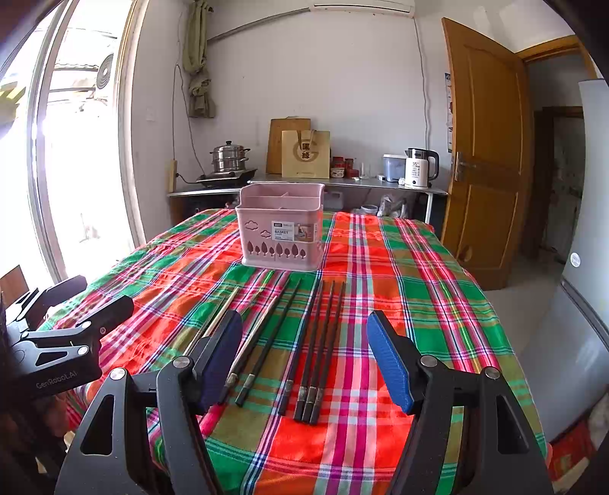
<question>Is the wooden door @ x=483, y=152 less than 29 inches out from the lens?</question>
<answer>no</answer>
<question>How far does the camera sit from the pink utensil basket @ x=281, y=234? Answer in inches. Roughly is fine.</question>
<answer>16</answer>
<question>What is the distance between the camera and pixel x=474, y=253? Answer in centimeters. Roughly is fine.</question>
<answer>133</answer>
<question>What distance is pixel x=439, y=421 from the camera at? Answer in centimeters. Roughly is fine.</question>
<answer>4</answer>
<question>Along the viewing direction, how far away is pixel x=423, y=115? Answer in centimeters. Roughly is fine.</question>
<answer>136</answer>
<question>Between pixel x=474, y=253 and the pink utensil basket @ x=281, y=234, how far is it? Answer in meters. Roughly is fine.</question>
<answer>1.56</answer>
